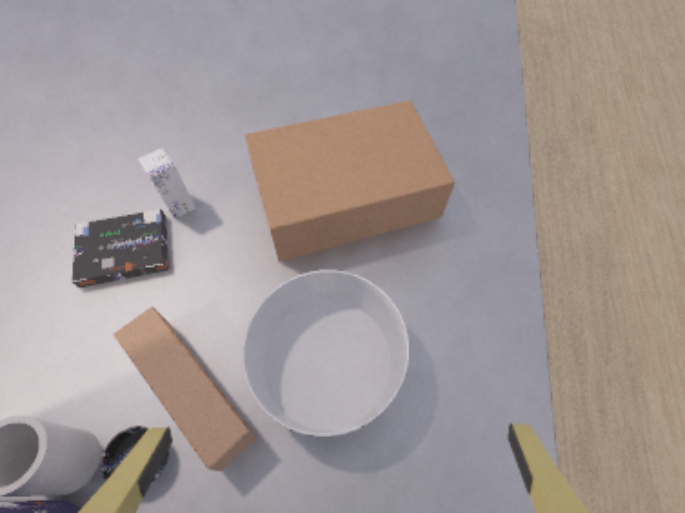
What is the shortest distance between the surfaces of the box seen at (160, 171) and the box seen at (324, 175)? 5.0 cm
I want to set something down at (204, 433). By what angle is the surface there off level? 0 deg
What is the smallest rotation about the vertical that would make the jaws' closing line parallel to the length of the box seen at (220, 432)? 46 deg
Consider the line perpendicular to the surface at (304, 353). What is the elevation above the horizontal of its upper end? 90 deg
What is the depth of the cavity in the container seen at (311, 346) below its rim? 3.7 cm
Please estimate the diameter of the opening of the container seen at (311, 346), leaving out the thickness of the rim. 9.5 cm
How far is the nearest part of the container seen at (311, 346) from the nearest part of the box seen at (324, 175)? 3.3 cm
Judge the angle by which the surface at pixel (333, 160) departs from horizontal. 0 deg
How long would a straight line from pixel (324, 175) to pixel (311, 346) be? 11.8 cm
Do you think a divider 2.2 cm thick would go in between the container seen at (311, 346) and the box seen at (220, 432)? no
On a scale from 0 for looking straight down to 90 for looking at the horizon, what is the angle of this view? 27 deg
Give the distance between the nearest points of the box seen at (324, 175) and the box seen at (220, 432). 8.3 cm
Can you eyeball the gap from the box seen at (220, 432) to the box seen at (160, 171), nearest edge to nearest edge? 8.3 cm
